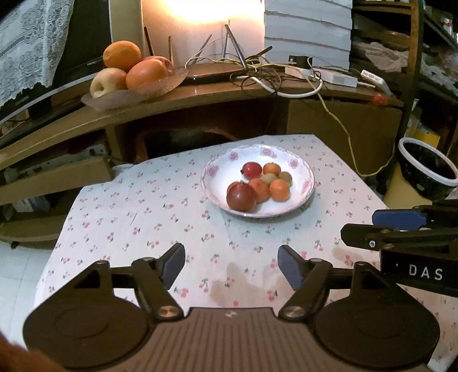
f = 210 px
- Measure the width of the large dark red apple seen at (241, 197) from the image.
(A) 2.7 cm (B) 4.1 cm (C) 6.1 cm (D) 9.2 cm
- B
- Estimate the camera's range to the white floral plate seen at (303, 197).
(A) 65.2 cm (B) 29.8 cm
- B
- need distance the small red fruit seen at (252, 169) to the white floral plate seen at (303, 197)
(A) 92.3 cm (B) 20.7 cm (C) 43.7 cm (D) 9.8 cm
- D
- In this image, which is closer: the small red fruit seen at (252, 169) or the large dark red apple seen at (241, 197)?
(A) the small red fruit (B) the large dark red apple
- B
